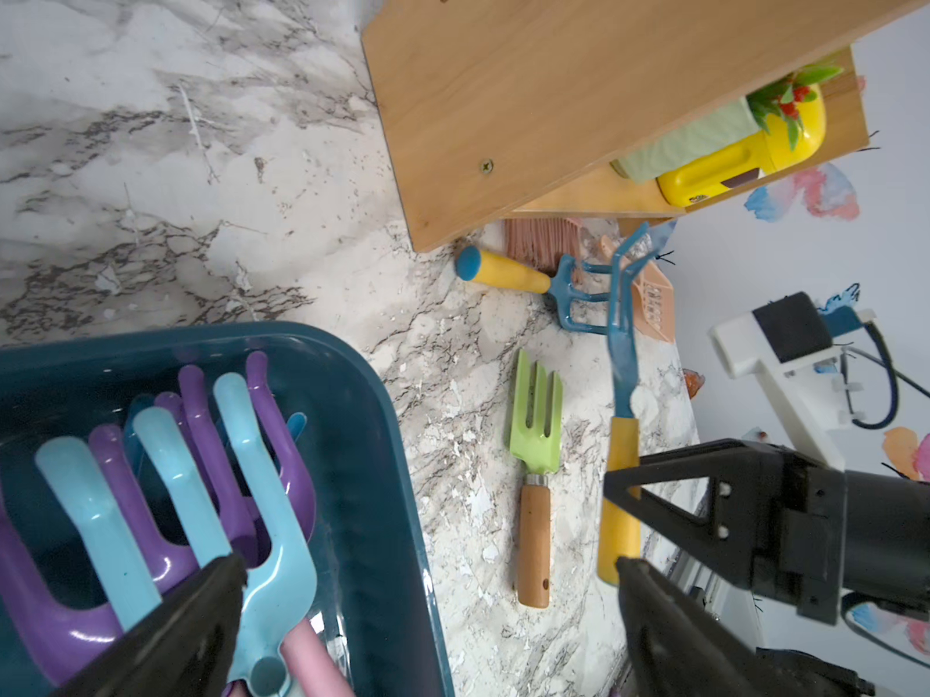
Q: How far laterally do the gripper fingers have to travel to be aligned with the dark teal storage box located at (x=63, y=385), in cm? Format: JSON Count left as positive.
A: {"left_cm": 12}
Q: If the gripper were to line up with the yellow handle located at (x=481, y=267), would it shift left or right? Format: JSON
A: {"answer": "right"}
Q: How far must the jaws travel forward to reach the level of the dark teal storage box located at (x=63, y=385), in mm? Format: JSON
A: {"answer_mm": 46}
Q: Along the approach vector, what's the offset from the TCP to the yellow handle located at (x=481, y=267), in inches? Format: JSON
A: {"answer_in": 9}
